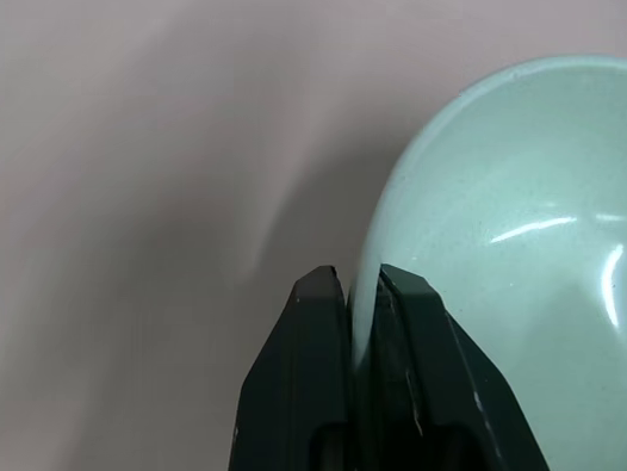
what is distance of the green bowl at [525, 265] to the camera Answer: ~0.13 metres
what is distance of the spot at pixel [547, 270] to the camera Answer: ~0.13 metres
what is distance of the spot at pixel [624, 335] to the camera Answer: ~0.14 metres
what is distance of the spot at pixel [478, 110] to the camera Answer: ~0.10 metres
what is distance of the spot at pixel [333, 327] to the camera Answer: ~0.07 metres
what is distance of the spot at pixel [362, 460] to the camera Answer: ~0.07 metres
